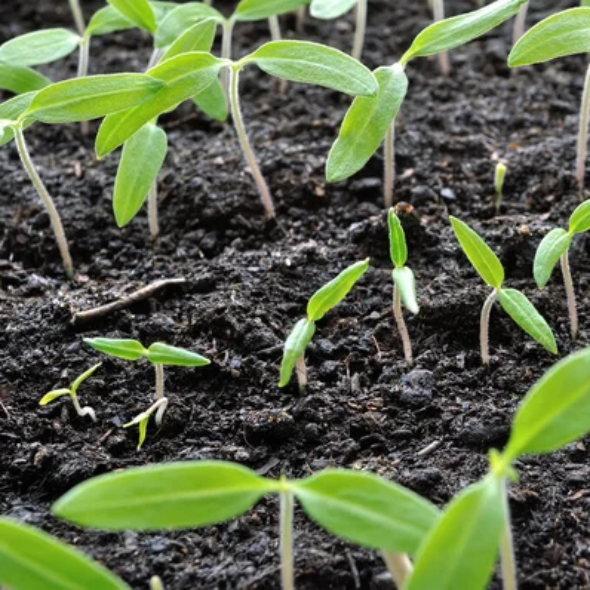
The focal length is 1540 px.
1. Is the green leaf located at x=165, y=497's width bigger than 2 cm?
No
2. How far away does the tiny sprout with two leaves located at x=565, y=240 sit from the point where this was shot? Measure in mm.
292
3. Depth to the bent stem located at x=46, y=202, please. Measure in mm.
325
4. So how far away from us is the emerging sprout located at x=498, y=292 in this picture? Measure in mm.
294
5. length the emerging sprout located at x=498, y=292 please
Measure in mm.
32
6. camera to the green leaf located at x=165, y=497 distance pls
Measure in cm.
22.8
